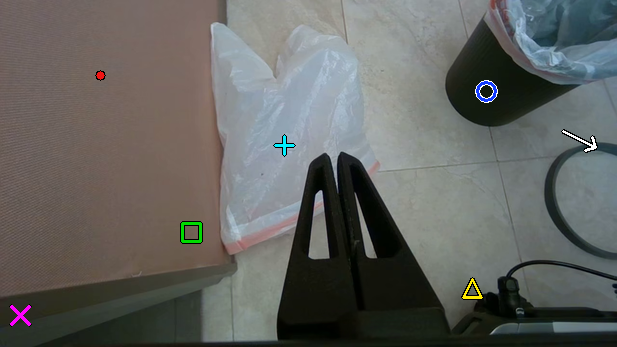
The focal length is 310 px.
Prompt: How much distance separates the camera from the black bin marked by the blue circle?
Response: Approximately 626 mm.

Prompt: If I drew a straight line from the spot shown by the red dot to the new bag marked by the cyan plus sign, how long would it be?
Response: Approximately 337 mm.

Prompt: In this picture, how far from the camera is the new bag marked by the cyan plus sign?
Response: Approximately 582 mm.

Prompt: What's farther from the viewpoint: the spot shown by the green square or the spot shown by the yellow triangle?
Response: The spot shown by the yellow triangle.

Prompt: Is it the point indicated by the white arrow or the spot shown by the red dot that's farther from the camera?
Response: The point indicated by the white arrow.

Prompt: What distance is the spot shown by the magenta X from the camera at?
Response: Approximately 195 mm.

